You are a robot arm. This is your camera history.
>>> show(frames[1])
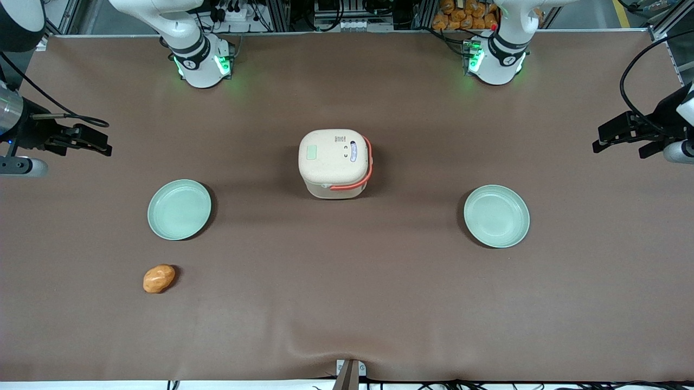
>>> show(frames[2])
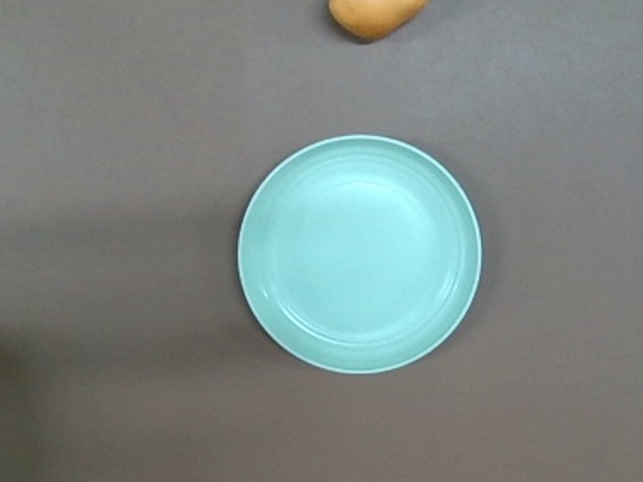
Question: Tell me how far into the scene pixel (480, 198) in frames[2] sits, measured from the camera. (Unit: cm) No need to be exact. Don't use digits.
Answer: fifty-six centimetres

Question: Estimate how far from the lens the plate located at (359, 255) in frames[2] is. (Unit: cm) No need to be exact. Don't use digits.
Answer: fifty-six centimetres

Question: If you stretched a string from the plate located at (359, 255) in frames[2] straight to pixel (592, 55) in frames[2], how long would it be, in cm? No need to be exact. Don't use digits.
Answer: twenty-five centimetres

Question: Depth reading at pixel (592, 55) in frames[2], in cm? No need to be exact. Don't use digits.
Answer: fifty-three centimetres

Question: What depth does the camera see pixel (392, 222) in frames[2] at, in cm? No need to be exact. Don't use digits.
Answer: fifty-five centimetres

